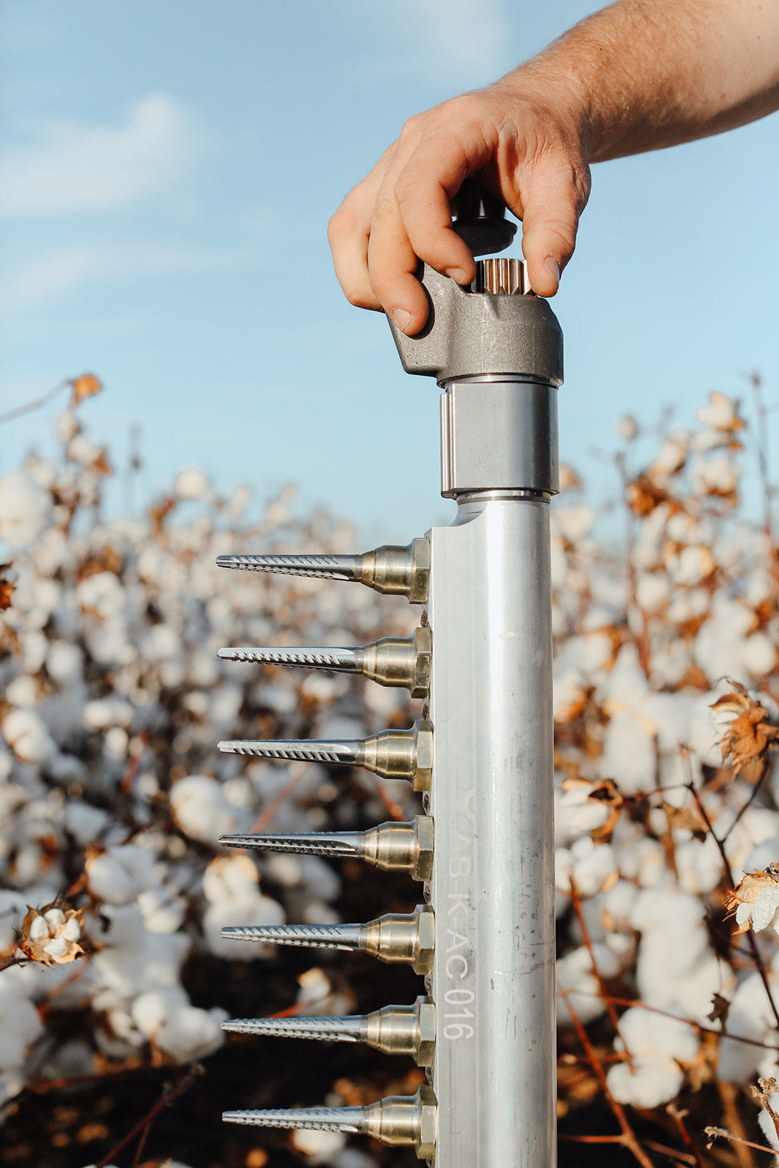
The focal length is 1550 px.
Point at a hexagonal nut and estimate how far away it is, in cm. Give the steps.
Position in the image: (426, 1124)
Opposite edges: (426, 1086), (426, 1159)
Span in pixels = 1159 − 1086 = 73 px
Physical span ≈ 3.2 cm
Distance from the camera = focal length × physical span / span in pixels = 1550 × 3.2 / 73 = 67.9 cm
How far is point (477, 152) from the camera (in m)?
0.710
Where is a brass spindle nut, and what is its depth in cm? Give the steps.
Position in the image: (423, 755)
Opposite edges: (423, 790), (424, 718)
Span in pixels = √((424 − 423)² + (790 − 718)²) = 72 px
Physical span ≈ 3.1 cm
Distance from the camera = focal length × physical span / span in pixels = 1550 × 3.1 / 72 = 66.7 cm
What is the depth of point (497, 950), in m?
0.663
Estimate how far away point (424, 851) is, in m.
0.680
